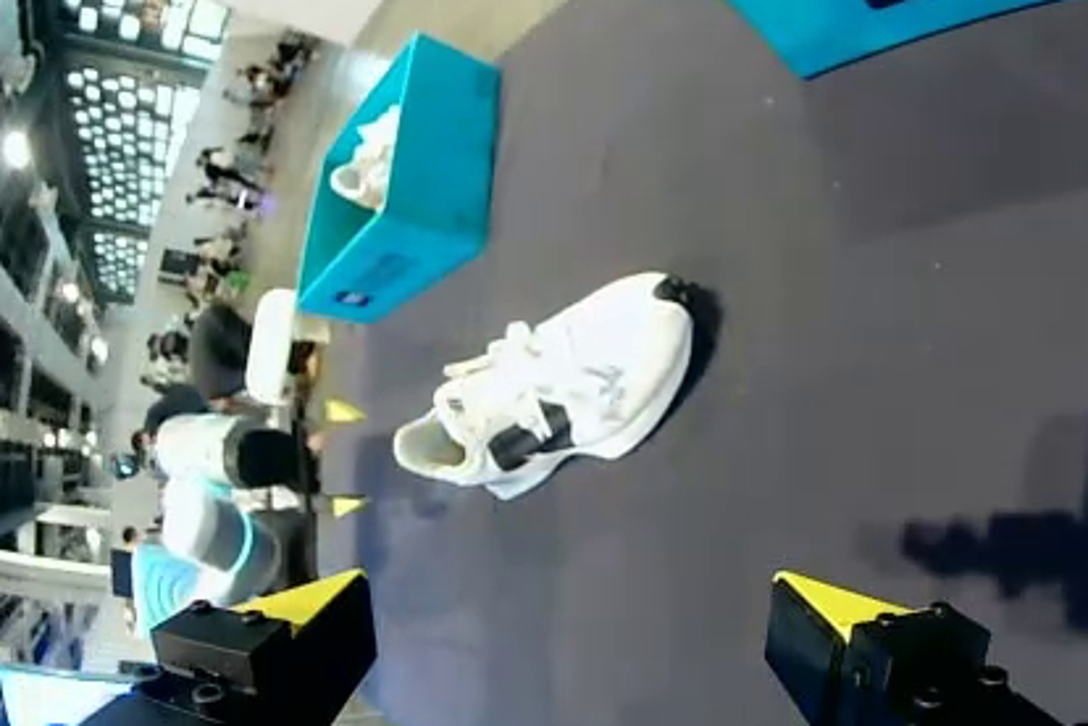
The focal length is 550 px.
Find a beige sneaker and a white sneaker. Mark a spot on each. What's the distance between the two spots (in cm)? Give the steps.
Beige sneaker: pixel (369, 164), depth ≈ 74.9 cm
White sneaker: pixel (553, 380), depth ≈ 38.6 cm
Gap across the image ≈ 43.9 cm
Depth gap = 74.9 - 38.6 = 36.3 cm
Total distance = √(gap across the image² + depth gap²) = √(43.9² + 36.3²) = 57.0 cm
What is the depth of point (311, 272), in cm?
83.9
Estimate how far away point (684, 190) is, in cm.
42.7
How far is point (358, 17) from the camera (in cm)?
484.0
